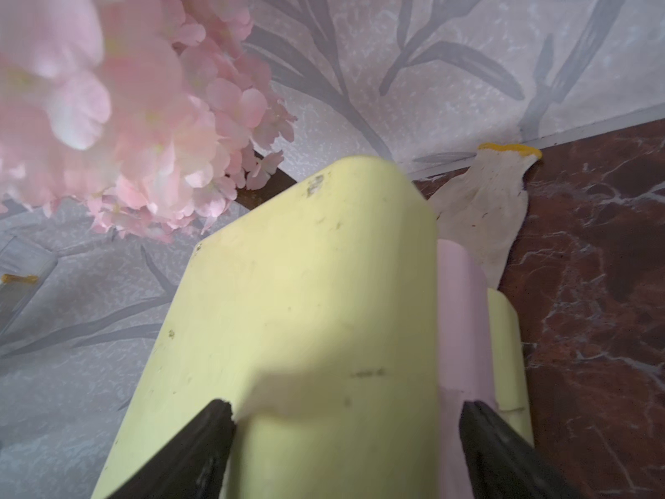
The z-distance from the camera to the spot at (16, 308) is forty-two centimetres.
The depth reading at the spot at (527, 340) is twenty-four centimetres.
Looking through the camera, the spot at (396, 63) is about thirty-four centimetres away.
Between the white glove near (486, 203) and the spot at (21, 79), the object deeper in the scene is the white glove near (486, 203).
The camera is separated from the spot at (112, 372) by fifty-seven centimetres.
